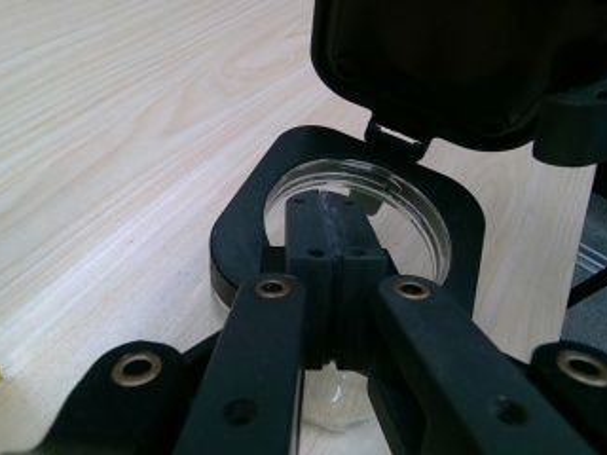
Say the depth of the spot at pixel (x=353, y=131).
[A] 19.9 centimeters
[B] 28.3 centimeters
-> B
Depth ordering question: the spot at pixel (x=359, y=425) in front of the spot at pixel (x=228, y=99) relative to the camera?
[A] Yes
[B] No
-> A
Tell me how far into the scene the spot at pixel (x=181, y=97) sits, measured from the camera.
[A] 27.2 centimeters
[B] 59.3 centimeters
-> A
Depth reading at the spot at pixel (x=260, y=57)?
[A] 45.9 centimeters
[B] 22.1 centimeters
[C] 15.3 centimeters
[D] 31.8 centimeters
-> D
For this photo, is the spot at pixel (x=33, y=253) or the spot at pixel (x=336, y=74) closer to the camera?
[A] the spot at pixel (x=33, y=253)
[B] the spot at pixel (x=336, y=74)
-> B
